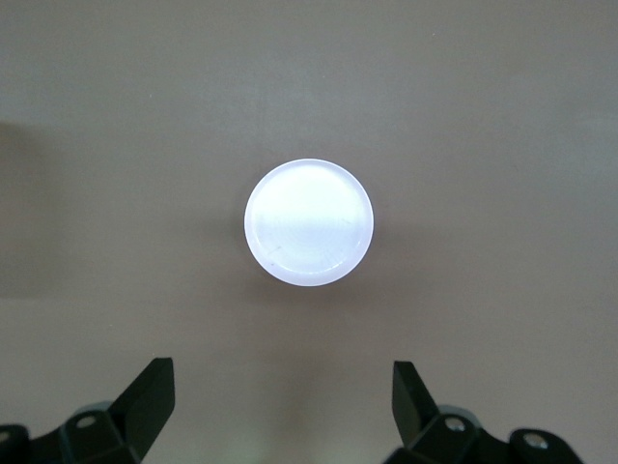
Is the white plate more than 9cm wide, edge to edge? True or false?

True

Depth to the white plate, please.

54.3cm

